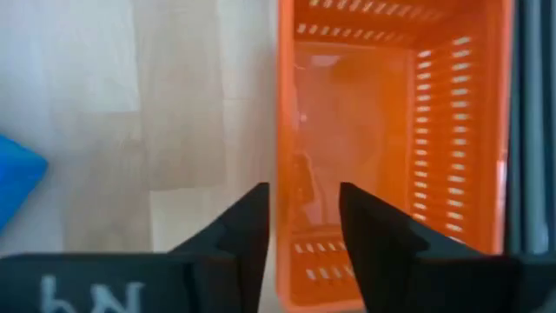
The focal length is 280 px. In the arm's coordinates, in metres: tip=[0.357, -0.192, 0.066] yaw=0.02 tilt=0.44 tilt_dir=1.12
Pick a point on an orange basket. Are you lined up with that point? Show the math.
Orange basket: pixel (392, 130)
Going straight down, the gripper lands at: (271, 189)
Offset right in the image ≈ 0.077 m
Offset up in the image ≈ 0.037 m
Image right, in the arm's axes = (cos(yaw), sin(yaw)) = (cos(0.02), sin(0.02)) = (1.000, 0.020)
Image up, in the arm's axes = (-sin(yaw), cos(yaw)) = (-0.020, 1.000)
Move = offset right * image right + offset up * image up = 0.077 * (1.000, 0.020) + 0.037 * (-0.020, 1.000) = (0.076, 0.039) m
New position = tip + move = (0.357, -0.192) + (0.076, 0.039) = (0.433, -0.153) m
Length of the move = sqrt(0.076^2 + 0.039^2) = 0.085 m
Lined up (within 0.02 m)? 0.085 >= 0.02, so no
